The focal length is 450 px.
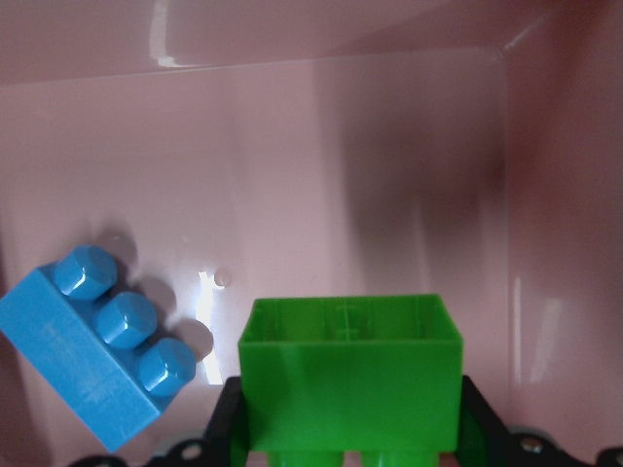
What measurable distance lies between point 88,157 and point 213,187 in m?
0.071

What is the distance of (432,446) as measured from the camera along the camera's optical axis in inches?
5.22

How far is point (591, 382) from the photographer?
175 mm

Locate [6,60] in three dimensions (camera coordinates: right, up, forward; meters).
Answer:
(-0.147, 0.080, 0.211)

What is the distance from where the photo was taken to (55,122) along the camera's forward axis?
9.61 inches

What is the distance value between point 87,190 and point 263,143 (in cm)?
10.2

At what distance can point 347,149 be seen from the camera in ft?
0.779

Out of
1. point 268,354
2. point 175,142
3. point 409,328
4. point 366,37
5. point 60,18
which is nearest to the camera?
point 268,354

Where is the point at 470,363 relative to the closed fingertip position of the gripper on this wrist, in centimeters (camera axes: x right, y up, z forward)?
(7.3, -1.3, 8.7)

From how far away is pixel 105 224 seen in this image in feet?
0.820

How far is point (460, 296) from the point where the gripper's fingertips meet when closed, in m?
0.110

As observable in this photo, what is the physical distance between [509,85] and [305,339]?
6.48 inches

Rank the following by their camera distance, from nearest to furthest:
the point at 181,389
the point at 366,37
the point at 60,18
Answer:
the point at 60,18 → the point at 366,37 → the point at 181,389

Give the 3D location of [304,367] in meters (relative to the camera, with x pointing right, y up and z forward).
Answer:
(-0.004, -0.039, 0.130)

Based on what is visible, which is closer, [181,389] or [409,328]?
[409,328]

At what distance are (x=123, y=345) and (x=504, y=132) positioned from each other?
22.4cm

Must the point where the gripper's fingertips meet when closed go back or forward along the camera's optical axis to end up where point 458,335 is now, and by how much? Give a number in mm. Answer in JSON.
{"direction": "back", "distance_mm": 32}

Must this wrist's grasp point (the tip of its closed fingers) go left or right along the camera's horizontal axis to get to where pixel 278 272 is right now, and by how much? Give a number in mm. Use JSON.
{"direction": "left", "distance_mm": 32}

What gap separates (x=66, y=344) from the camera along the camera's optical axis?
22.5cm

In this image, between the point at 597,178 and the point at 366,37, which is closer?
the point at 597,178

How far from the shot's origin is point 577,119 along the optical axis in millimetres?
173

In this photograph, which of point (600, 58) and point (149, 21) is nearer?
point (600, 58)

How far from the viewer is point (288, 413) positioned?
134mm

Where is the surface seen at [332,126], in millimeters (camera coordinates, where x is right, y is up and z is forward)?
(8, 54, 236)

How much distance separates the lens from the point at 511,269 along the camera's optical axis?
236 mm

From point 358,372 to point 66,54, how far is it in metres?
0.195

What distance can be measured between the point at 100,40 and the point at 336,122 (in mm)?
115
